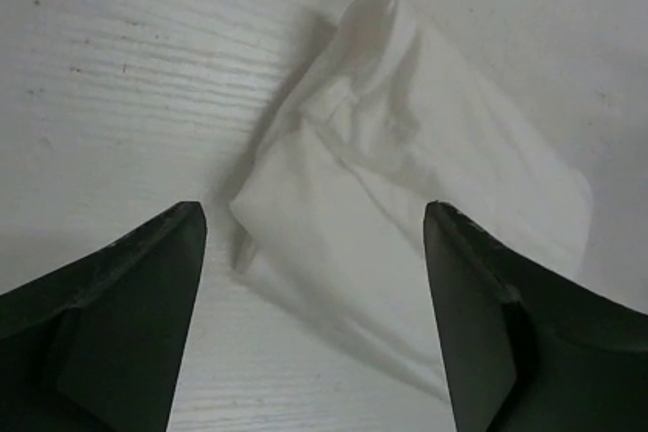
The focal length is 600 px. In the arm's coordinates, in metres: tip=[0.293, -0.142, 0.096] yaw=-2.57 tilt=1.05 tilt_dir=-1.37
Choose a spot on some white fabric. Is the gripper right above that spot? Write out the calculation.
White fabric: at (391, 126)
Where the gripper would land: (194, 207)
Offset right in the image ≈ 0.069 m
Offset up in the image ≈ 0.030 m
Image right, in the arm's axes = (cos(yaw), sin(yaw)) = (cos(-2.57), sin(-2.57)) = (-0.841, -0.541)
Image up, in the arm's axes = (-sin(yaw), cos(yaw)) = (0.541, -0.841)
Move = offset right × image right + offset up × image up = 0.069 × (-0.841, -0.541) + 0.030 × (0.541, -0.841) = (-0.042, -0.063) m
Goal = tip + move = (0.293, -0.142) + (-0.042, -0.063) = (0.251, -0.205) m
Distance to move = √((-0.042)² + (-0.063)²) = 0.076 m
Lined up (within 0.02 m)? 0.076 ≥ 0.02, so no
